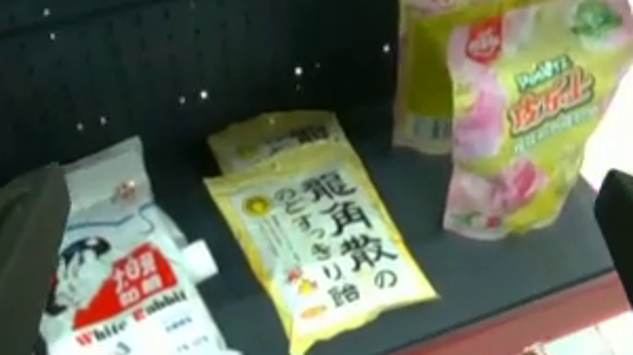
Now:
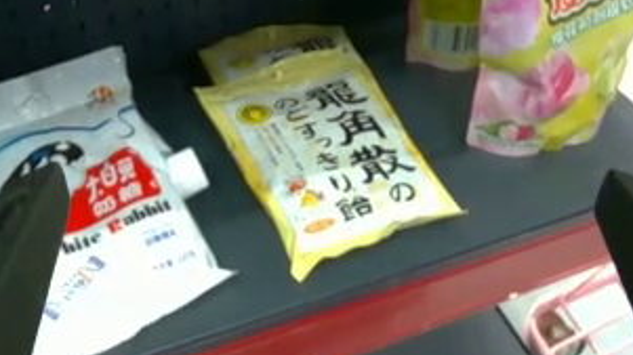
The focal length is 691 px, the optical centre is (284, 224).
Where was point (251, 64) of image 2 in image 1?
[254, 154]
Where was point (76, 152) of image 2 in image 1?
[104, 246]
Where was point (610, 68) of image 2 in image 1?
[568, 166]
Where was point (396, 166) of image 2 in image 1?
[380, 255]
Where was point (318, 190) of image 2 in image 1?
[312, 278]
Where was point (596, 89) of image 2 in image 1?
[554, 185]
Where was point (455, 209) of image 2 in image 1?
[432, 293]
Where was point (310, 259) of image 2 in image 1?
[305, 341]
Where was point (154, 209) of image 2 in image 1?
[172, 299]
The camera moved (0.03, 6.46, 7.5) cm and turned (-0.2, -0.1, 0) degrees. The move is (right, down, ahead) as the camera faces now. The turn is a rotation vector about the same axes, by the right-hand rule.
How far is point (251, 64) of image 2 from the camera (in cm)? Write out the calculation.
In image 1: (254, 154)
Lens distortion: small
With the camera's turn undone = (254, 154) rotated by (0.2, 0.1, 0) degrees = (255, 152)
Parallax in y = 152 - 64 = 88 px
Pixels from centre = 152 - 224 = -72 px
Depth = (focal length * move down - pixels from centre * move ahead) / parallax = (691 * 6.46 - (-72) * 7.5) / 88 = (4463.86 - (-540)) / 88 = 5003.86 / 88 = 56.9 cm
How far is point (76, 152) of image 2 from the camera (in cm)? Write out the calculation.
In image 1: (104, 246)
Lens distortion: small
With the camera's turn undone = (104, 246) rotated by (0.2, 0.1, 0) degrees = (105, 244)
Parallax in y = 244 - 152 = 92 px
Pixels from centre = 244 - 224 = 20 px
Depth = (focal length * move down - pixels from centre * move ahead) / parallax = (691 * 6.46 - 20 * 7.5) / 92 = (4463.86 - 150) / 92 = 4313.86 / 92 = 46.9 cm
